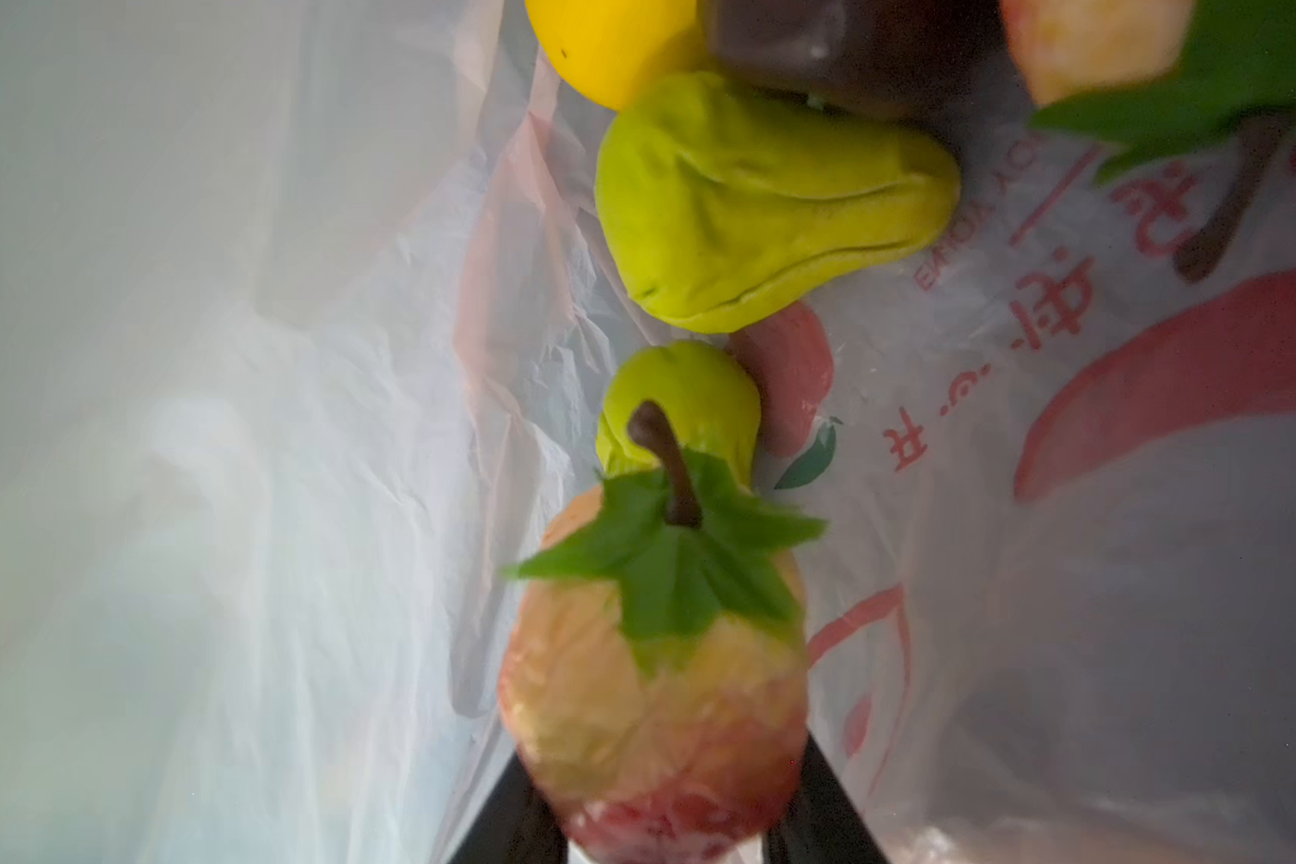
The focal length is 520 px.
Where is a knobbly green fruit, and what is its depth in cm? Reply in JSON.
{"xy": [763, 204], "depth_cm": 12.2}
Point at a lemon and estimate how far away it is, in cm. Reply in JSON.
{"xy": [613, 37], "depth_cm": 13.3}
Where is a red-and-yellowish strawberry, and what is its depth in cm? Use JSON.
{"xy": [652, 680], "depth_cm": 6.8}
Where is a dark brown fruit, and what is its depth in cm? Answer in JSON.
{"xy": [844, 37], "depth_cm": 8.9}
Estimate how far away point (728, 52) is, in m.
0.101
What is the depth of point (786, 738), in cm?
7.1
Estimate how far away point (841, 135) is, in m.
0.113
